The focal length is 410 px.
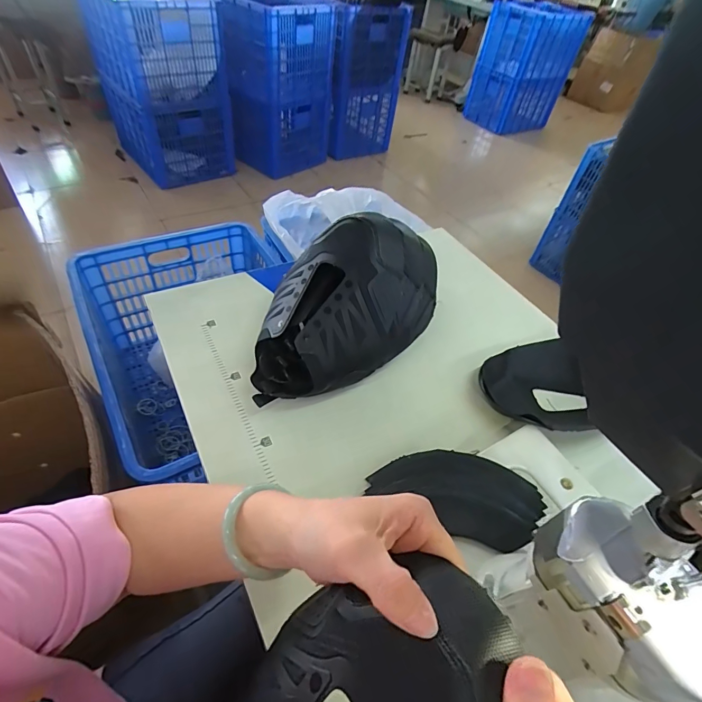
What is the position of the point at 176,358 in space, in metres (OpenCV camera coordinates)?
(-0.221, 0.010, 0.516)

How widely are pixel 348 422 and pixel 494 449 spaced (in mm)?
161

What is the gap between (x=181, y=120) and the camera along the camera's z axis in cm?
199.0

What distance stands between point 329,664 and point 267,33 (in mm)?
2371

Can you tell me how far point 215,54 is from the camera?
182.8cm

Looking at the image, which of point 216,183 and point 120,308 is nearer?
point 120,308

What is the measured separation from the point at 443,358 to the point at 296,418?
0.215 meters

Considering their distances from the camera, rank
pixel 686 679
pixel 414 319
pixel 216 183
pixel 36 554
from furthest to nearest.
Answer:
pixel 216 183
pixel 414 319
pixel 36 554
pixel 686 679

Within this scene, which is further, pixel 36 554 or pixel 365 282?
pixel 365 282

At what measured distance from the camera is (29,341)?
2.466ft

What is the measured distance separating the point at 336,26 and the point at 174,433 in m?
2.144

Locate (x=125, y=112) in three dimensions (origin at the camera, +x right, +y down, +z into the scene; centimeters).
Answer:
(-116.0, -122.5, 209.1)

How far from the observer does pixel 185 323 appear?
0.554 metres

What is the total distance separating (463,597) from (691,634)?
10.2 cm

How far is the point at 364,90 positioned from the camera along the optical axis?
248.1 centimetres

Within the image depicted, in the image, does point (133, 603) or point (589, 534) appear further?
point (133, 603)

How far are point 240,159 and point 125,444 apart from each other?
2425 millimetres

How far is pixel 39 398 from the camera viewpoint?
866 millimetres

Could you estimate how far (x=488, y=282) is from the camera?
66.9cm

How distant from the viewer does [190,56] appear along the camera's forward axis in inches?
71.57

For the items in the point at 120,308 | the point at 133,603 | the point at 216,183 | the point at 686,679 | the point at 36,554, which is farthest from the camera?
the point at 216,183

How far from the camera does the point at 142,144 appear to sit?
217.5 cm

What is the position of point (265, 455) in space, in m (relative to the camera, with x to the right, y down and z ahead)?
(-0.091, 0.111, 0.433)
